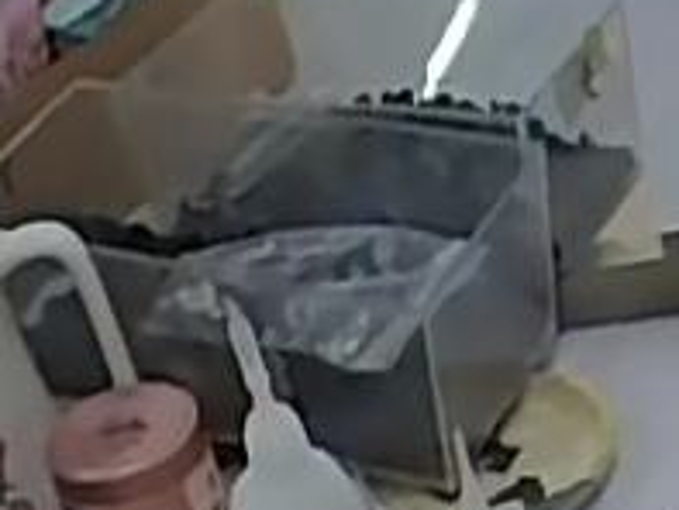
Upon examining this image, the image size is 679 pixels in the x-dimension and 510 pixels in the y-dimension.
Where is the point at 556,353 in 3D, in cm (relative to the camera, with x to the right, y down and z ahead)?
(7.2, 3.3, 63.9)

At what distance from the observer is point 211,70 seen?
791 millimetres

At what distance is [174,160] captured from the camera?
0.800 m

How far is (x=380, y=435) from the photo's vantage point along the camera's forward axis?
0.603 m

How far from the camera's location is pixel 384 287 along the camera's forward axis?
0.612 metres

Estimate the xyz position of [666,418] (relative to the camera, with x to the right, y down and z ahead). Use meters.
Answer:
(0.101, 0.051, 0.594)

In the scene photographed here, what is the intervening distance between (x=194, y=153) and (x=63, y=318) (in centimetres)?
16.5

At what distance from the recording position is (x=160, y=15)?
2.515 ft

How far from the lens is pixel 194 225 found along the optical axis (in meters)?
0.708

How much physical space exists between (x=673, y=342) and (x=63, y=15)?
0.280 m

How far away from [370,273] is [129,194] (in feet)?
0.664

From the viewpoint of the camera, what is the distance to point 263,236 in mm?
666

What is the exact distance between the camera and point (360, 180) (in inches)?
25.44

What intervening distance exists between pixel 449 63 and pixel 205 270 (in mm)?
358

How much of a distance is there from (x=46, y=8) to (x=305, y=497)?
309 mm

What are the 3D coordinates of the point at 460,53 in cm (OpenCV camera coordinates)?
(6.0, -10.1, 96.5)

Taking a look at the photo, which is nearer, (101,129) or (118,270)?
(118,270)

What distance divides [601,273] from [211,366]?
136 mm

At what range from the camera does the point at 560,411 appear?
0.609 metres
